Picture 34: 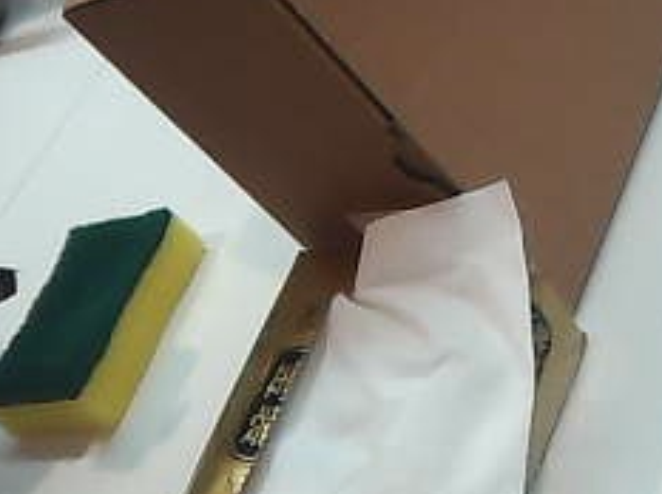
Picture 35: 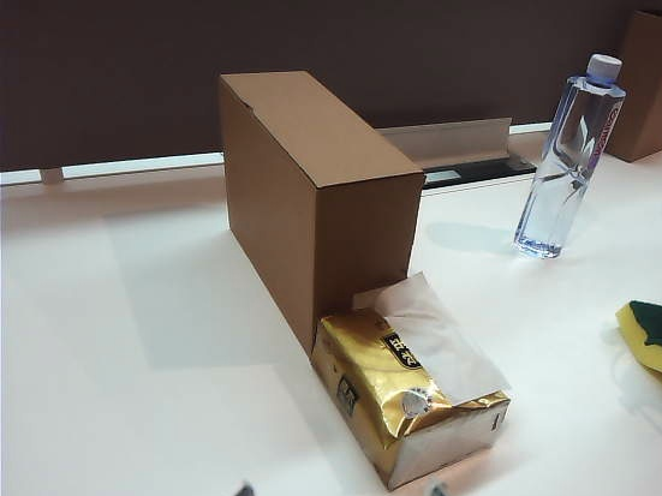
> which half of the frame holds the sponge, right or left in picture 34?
left
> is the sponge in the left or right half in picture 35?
right
